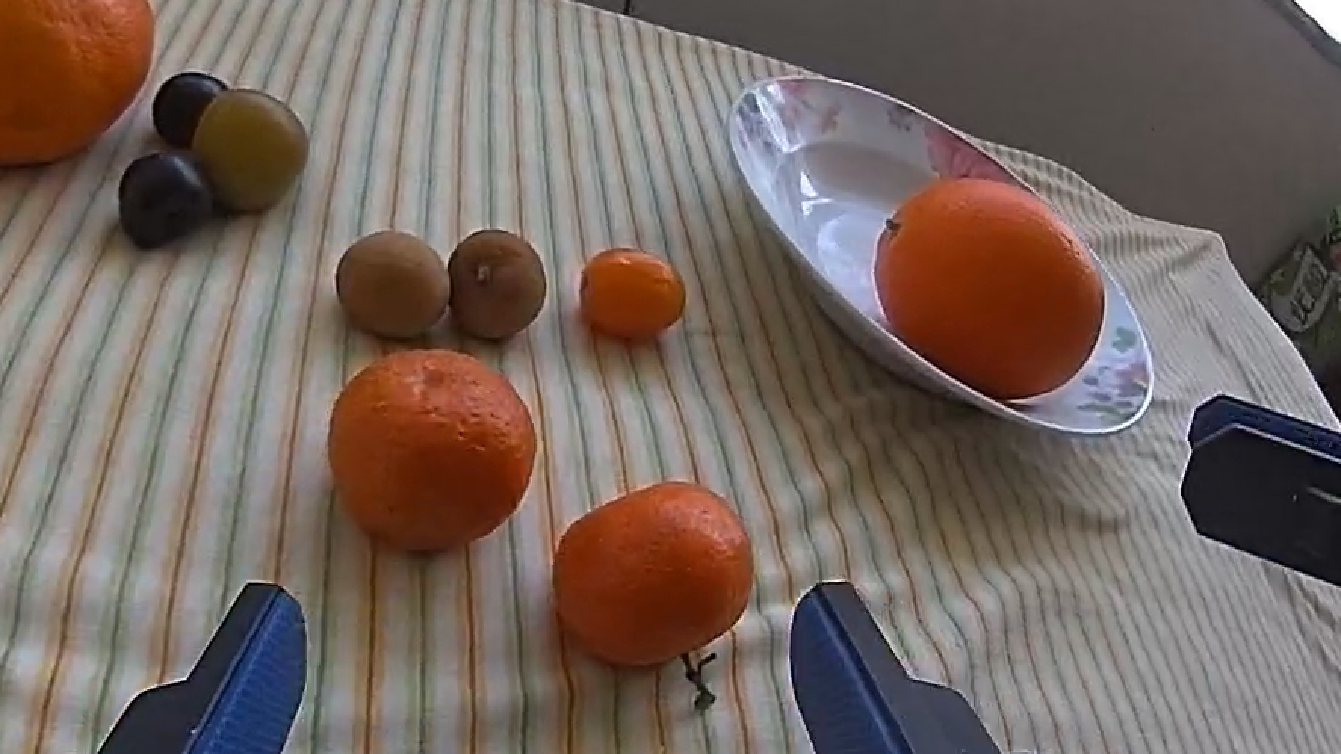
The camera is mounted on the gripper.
To push the tiny mandarin at [656, 570] away from the large orange at [26, 38], which side of the tiny mandarin at [656, 570] does my hand go on, right or left, from the camera's view? Answer in JSON. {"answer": "left"}
If pixels are streamed from the bottom row upward, does the large orange at [26, 38] arrive before the tiny mandarin at [656, 570]? Answer in JSON. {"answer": "no"}
With a barrier placed midway between the large orange at [26, 38] and the tiny mandarin at [656, 570], which side of it in the image, right or left, would the arm reach to grab the tiny mandarin at [656, 570]? Answer in JSON. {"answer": "right"}
